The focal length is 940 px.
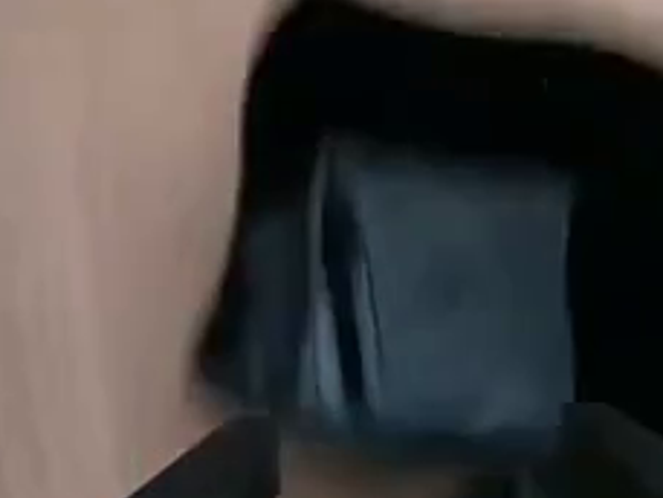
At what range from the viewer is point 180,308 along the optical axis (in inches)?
6.84

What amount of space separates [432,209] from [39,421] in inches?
3.22

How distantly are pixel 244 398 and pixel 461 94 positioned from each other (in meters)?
0.069

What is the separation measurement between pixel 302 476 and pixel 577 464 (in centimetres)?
7.6

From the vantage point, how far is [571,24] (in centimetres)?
21.5

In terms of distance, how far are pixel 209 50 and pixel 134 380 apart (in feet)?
0.239

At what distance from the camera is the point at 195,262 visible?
17.8 centimetres

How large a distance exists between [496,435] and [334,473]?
29 millimetres

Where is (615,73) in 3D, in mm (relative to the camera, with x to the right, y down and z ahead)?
(52, -32, 173)

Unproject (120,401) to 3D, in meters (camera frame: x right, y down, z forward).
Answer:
(-0.038, 0.027, 0.165)

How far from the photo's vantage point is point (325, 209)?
6.86 inches

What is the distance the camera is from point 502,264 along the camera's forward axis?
178mm

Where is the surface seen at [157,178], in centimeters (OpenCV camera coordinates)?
(-3.4, -1.4, 18.4)

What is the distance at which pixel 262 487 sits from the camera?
0.283ft

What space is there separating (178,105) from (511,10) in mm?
80

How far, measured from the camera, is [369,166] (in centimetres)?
17.9

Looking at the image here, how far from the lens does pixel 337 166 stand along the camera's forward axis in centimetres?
17.8

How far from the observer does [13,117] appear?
0.184m
